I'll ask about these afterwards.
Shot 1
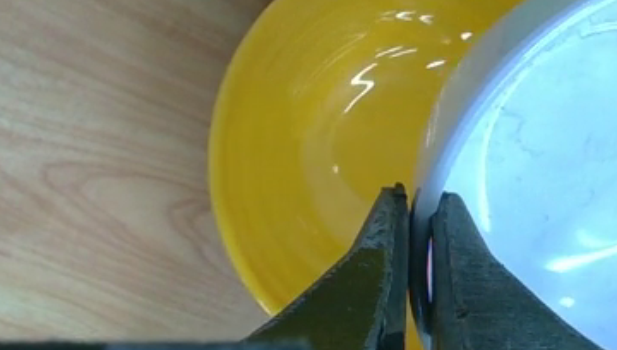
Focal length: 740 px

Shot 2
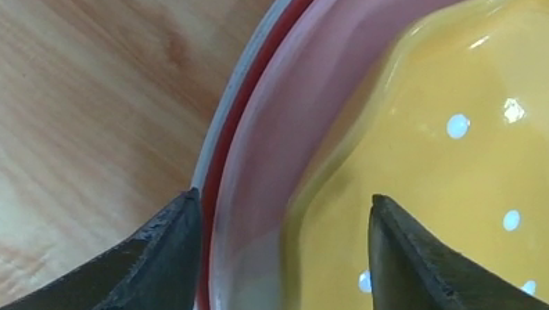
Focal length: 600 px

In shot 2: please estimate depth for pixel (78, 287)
approximately 8.9 cm
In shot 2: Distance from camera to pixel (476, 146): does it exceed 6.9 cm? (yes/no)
yes
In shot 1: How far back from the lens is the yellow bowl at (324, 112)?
approximately 21.9 cm
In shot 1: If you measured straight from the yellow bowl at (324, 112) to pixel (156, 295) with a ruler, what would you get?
approximately 10.2 cm
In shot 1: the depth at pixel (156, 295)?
approximately 27.8 cm
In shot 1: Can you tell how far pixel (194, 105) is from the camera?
approximately 27.1 cm
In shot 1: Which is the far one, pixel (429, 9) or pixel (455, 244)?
pixel (429, 9)
